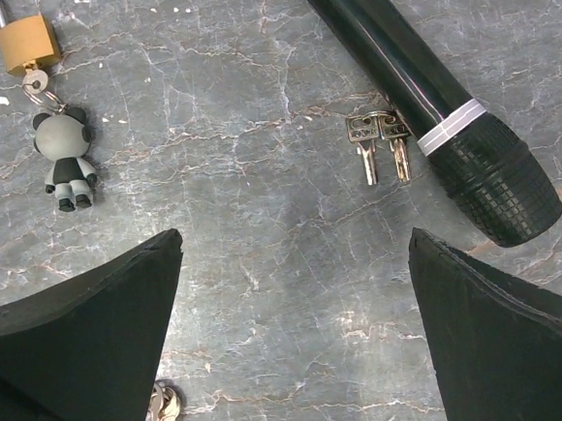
Picture a shutter sliding down over the image from the top. Which gets covered first: the padlock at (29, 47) or the key at (360, 125)? Return JSON.
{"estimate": "the padlock"}
To avoid crossing, the arm entering from the image's left edge should take which object, the padlock or the key at (360, 125)? Return JSON.
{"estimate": "the padlock"}
If the padlock and the key at (360, 125) swapped places, which one would move rightward in the picture, the key at (360, 125) or the padlock? Return JSON.
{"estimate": "the padlock"}
Trimming the picture strip by strip from its top, does the key at (360, 125) survive longer than the padlock? Return JSON.
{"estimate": "yes"}
